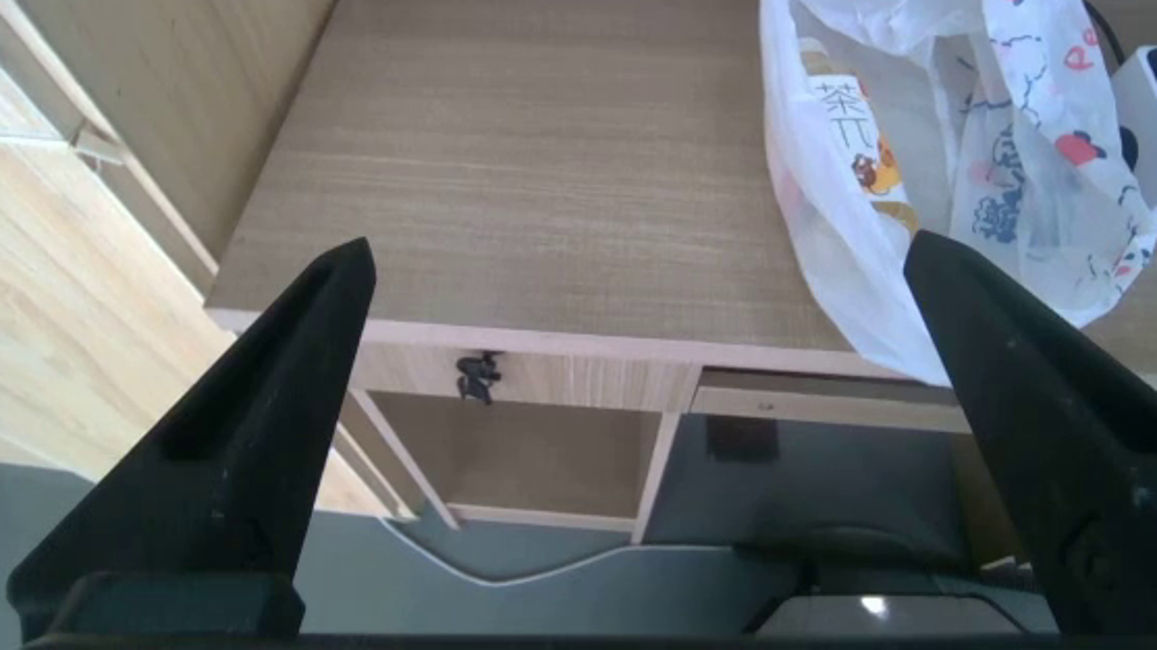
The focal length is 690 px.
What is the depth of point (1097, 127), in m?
0.42
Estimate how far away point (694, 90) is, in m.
0.53
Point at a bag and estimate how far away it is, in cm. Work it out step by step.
Location: (989, 150)
Edge pixels: (771, 182), (1108, 69)
Apparent span = sqrt((1108 - 771)^2 + (182 - 69)^2) = 355 px
True span ≈ 22.8 cm
Depth = focal length * true span / apparent span = 690 * 22.8 / 355 = 44.3 cm
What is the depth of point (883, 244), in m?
0.35
